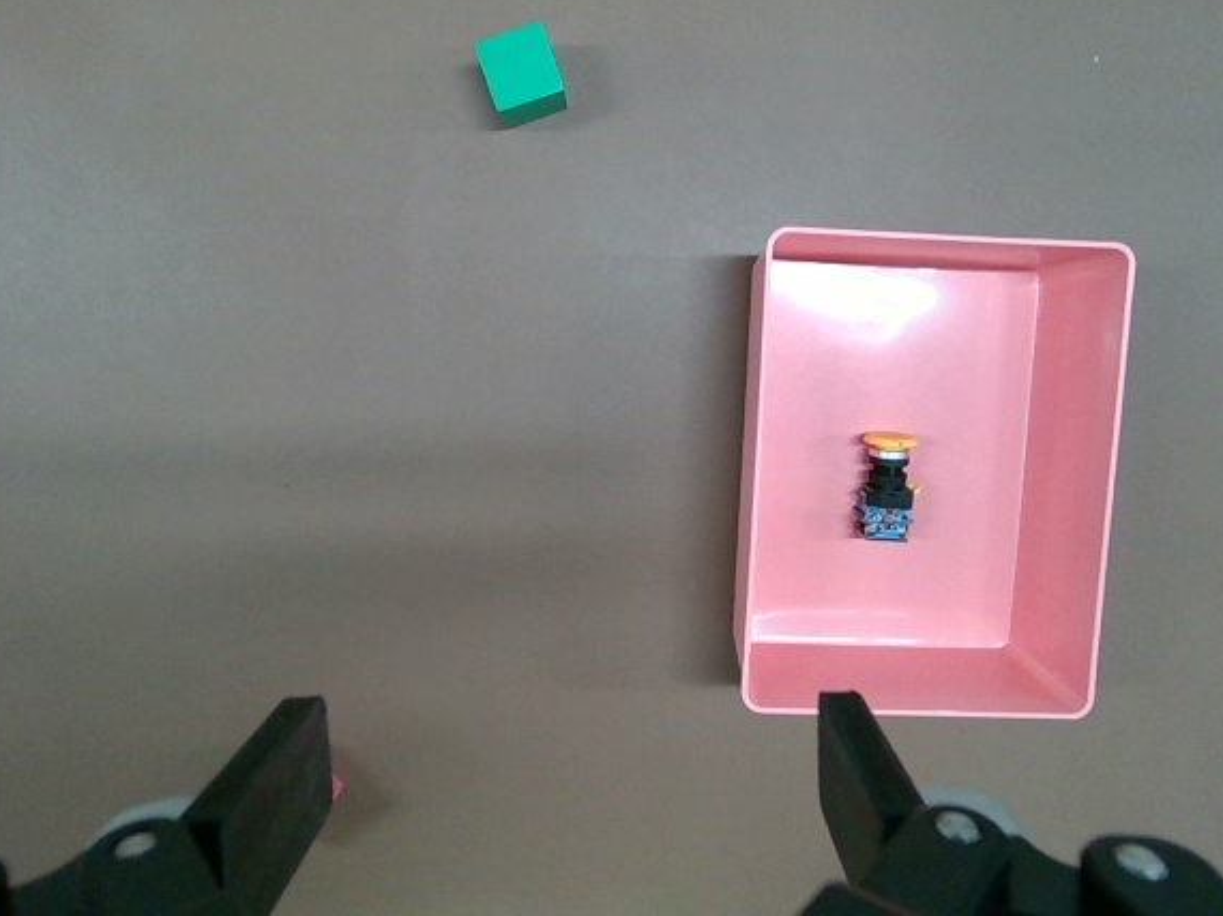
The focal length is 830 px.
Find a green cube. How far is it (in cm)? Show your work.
Position in the image: (518, 58)
Edge pixels: (508, 33), (536, 116)
Span in pixels = √((536 - 508)² + (116 - 33)²) = 88 px
Physical span ≈ 5.7 cm
Depth = focal length · physical span / span in pixels = 830 · 5.7 / 88 = 53.8 cm
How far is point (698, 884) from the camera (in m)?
0.671
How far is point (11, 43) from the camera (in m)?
0.594
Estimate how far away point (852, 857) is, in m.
0.123
